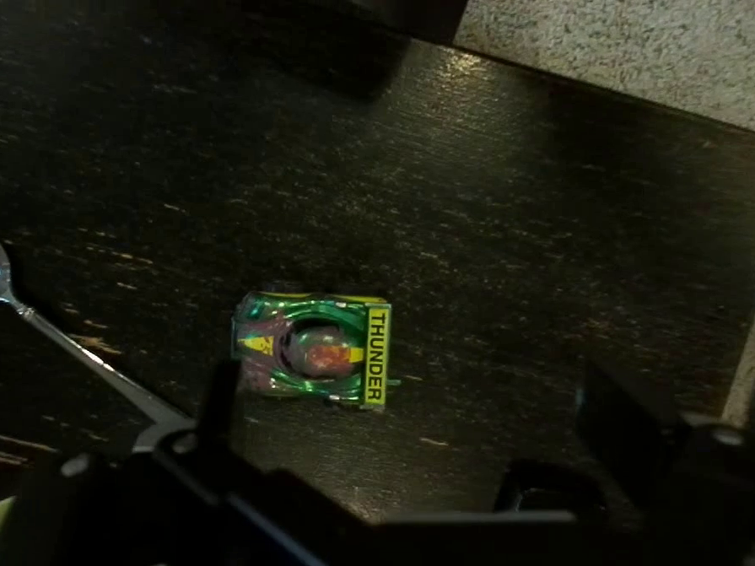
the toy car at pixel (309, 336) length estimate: 8 centimeters
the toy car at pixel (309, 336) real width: 5 centimeters
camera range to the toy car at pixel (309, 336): 29 centimeters
